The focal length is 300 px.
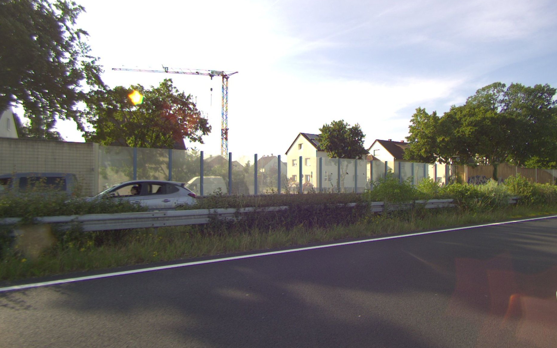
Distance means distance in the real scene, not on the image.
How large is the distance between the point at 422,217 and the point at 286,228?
16.0ft

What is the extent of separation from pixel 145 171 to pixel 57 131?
48.7 m

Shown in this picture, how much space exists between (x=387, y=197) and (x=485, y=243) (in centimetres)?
321

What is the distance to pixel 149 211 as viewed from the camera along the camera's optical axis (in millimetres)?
6115

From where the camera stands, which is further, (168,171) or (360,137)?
(360,137)

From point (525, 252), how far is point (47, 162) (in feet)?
62.5

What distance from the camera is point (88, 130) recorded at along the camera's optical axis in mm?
19597

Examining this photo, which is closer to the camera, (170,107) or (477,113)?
(170,107)

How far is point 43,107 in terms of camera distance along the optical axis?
18911mm

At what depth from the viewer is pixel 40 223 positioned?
524 centimetres

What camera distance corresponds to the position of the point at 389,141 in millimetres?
63899

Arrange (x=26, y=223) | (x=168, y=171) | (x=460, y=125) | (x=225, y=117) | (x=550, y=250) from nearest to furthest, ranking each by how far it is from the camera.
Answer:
(x=26, y=223), (x=550, y=250), (x=168, y=171), (x=460, y=125), (x=225, y=117)

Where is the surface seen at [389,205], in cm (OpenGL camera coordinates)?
(362, -100, -958)

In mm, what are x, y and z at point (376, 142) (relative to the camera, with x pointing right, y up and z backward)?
(20969, 6431, -62654)

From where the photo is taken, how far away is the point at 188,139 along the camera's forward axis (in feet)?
76.8

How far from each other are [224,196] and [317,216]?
251 cm

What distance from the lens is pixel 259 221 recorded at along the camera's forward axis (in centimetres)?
723

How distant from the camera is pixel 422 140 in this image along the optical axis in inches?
1395

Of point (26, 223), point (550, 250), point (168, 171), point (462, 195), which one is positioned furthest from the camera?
point (168, 171)

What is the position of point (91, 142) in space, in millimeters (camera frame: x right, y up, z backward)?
(-9969, 1597, -15996)

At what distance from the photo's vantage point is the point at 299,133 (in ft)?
173

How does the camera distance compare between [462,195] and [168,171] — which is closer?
[462,195]

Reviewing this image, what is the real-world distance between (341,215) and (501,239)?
152 inches
